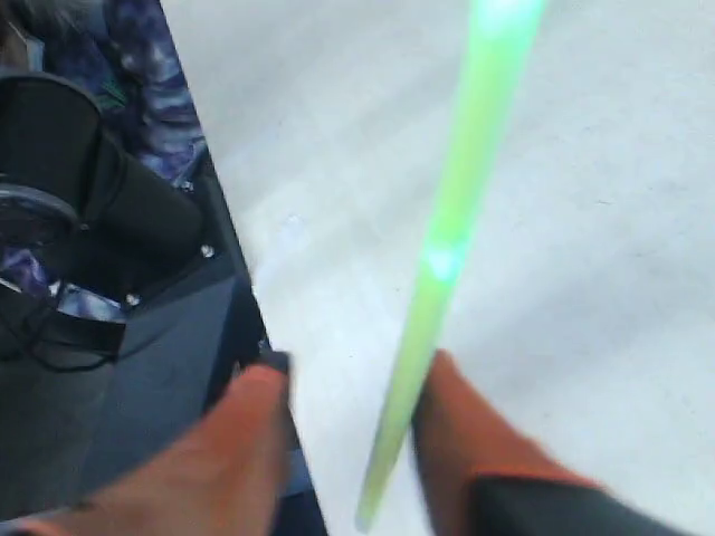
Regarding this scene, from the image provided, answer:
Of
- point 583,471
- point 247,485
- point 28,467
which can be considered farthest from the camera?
point 28,467

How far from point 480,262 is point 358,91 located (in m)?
0.190

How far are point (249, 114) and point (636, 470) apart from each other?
0.394 m

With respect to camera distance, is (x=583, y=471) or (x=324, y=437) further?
(x=324, y=437)

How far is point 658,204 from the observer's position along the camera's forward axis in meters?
0.313

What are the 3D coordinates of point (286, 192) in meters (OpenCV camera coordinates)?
(-0.055, -0.043, 0.435)

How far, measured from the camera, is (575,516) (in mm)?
62

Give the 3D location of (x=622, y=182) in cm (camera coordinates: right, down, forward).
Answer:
(15.7, -3.8, 32.6)

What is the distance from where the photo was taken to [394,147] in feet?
1.338

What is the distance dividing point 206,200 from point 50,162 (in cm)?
14.2

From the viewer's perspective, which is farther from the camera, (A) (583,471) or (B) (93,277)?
(B) (93,277)

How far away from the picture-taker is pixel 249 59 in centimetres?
52.8

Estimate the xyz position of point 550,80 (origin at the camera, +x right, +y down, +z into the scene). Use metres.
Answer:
(0.132, -0.112, 0.377)

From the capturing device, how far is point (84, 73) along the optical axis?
2.349 feet

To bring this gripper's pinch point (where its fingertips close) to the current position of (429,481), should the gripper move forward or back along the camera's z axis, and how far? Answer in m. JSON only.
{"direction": "back", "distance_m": 0.021}

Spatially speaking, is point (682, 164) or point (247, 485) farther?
point (682, 164)

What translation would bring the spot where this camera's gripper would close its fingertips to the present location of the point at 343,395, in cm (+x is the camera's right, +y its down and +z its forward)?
(-0.7, 6.2, 22.4)

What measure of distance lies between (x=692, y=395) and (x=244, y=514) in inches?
10.51

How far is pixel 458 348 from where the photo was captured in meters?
0.325

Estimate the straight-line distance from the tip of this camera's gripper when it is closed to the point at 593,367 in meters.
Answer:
0.214

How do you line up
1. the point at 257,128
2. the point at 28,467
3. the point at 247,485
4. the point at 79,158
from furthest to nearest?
the point at 28,467 > the point at 257,128 > the point at 79,158 > the point at 247,485

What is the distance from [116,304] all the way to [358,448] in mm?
225

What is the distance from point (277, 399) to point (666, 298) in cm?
26.3

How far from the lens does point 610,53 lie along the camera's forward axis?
0.368 m

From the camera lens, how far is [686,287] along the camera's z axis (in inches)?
11.38

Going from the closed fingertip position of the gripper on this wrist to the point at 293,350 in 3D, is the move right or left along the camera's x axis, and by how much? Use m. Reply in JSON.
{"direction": "left", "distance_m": 0.042}

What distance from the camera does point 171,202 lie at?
1.306ft
